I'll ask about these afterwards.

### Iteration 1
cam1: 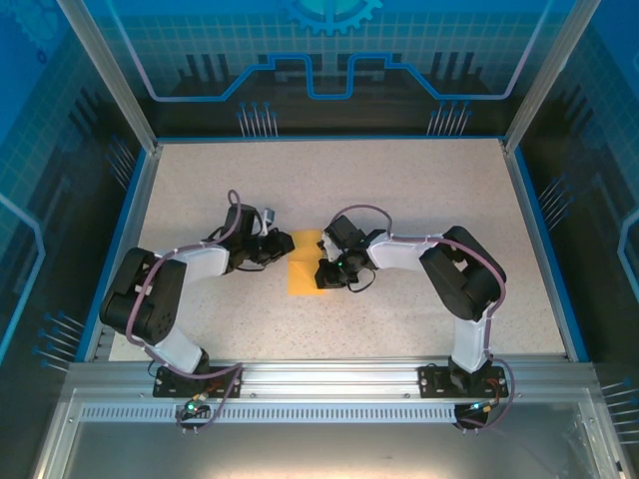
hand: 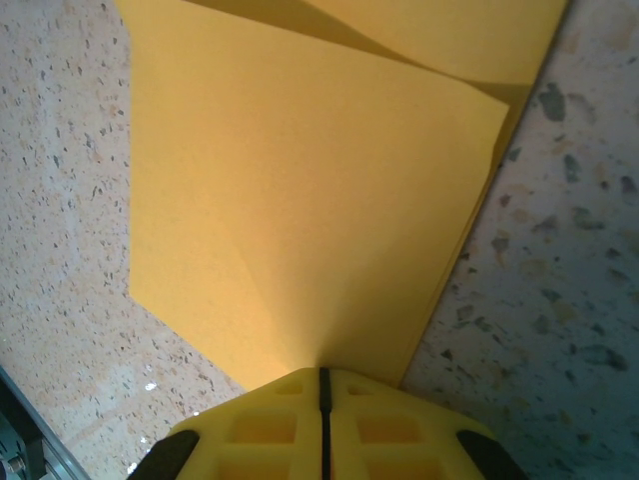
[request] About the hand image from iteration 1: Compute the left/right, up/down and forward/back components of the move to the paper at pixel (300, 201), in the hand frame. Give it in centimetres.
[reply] 0.6 cm to the left, 4.4 cm up, 1.0 cm forward

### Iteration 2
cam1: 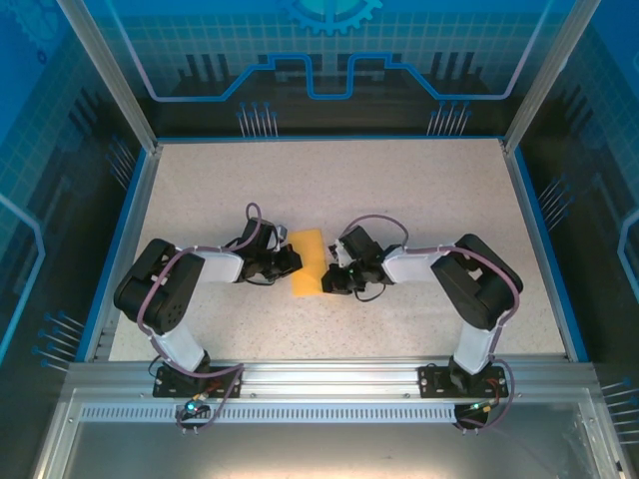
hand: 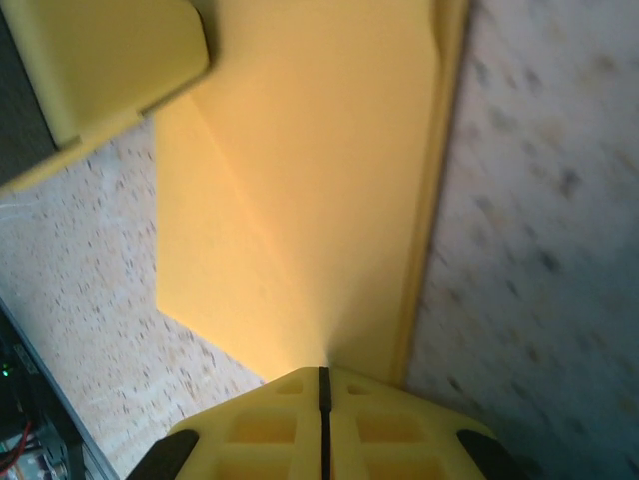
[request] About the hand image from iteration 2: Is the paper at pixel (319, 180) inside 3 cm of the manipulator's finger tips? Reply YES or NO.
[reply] NO
